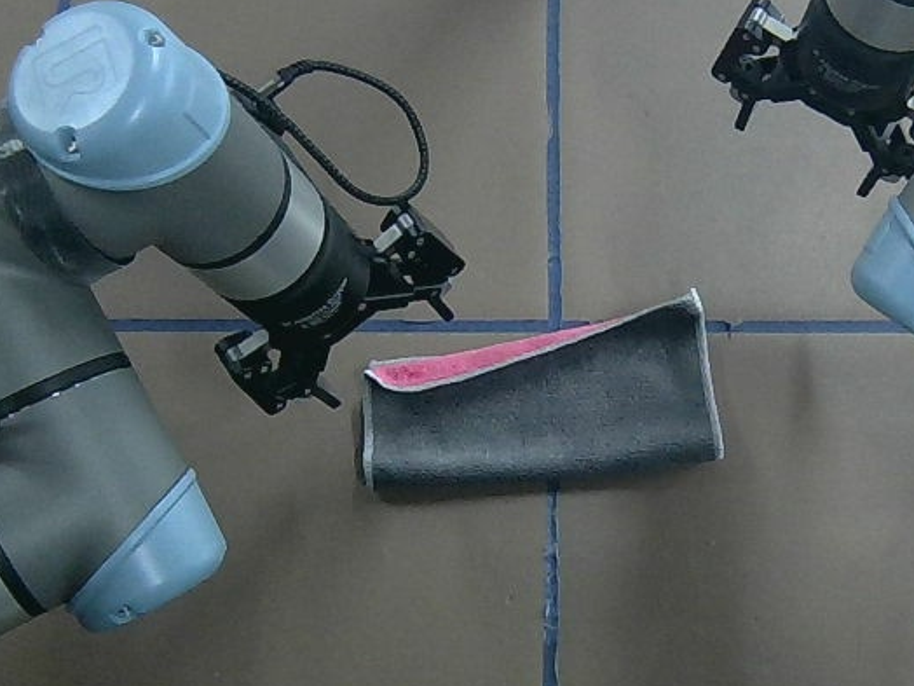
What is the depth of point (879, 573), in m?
0.831
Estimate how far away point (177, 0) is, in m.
0.993
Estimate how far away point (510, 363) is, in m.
0.872
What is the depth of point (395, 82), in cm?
97.7
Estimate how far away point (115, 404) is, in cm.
54.5
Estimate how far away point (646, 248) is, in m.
0.925
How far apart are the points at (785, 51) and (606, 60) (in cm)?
29.8
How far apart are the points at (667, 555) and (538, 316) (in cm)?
20.4
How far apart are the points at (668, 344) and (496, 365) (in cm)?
12.7
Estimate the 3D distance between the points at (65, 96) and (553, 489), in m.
0.440
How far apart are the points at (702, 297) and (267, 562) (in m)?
0.364
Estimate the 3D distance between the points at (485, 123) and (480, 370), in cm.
22.7
